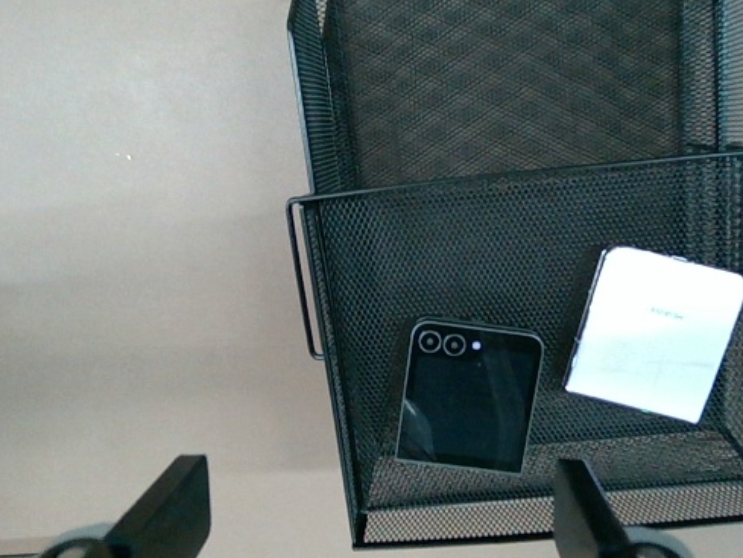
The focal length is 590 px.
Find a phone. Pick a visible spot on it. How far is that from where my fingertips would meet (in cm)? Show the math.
Where the fingertips would meet: pixel (387, 473), depth: about 16.4 cm
Phone: pixel (471, 371), depth: about 31.5 cm
Ahead = object depth - fingertip depth = 31.5 - 16.4 = 15.1 cm
Right of the fingertips: about 3.5 cm
Down from the fingertips: about 0.0 cm
Total distance = sqrt(ahead^2 + right^2 + down^2) = sqrt(15.1^2 + 3.5^2 + 0.0^2) = 15.5 cm
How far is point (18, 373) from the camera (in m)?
0.478
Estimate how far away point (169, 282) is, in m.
0.457
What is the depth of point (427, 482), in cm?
36.5
